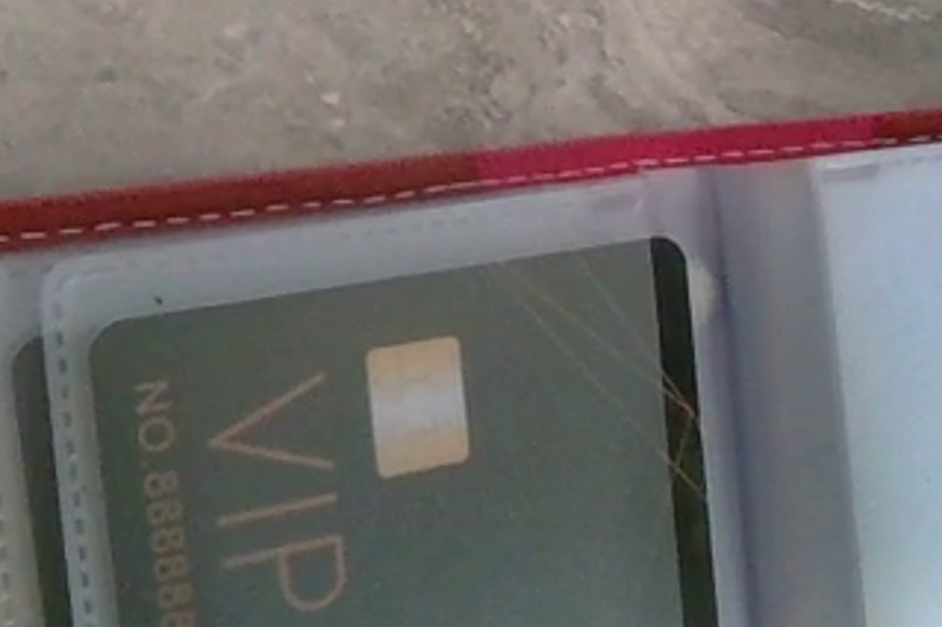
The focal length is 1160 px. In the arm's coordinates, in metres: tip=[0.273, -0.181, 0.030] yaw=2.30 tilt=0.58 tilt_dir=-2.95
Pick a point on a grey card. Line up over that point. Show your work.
Grey card: pixel (422, 601)
Spot straight below the gripper: (406, 580)
Offset right in the picture ≈ 0.001 m
Offset up in the picture ≈ -0.002 m
Picture right, in the arm's axes = (cos(yaw), sin(yaw)) = (cos(2.30), sin(2.30)) = (-0.666, 0.746)
Picture up, in the arm's axes = (-sin(yaw), cos(yaw)) = (-0.746, -0.666)
Move = offset right · picture right + offset up · picture up = 0.001 · (-0.666, 0.746) + (-0.002) · (-0.746, -0.666) = (0.001, 0.002) m
Target = tip + move = (0.273, -0.181) + (0.001, 0.002) = (0.274, -0.179) m
Distance to move = √(0.001² + 0.002²) = 0.002 m
Lined up already (within 0.02 m)? 0.002 < 0.02, so yes
